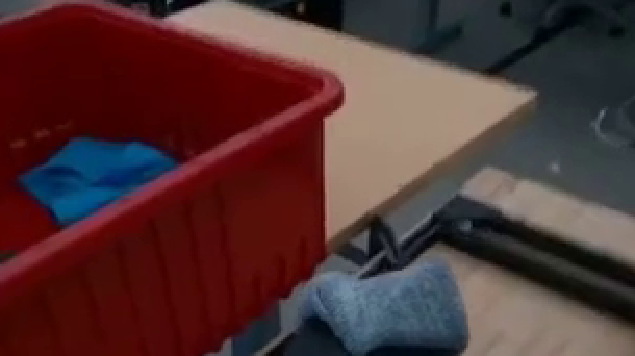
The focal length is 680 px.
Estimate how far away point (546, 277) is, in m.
0.74
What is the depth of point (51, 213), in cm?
79.3
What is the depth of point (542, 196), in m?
0.88
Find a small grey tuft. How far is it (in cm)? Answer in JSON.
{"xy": [390, 307], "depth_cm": 9.8}
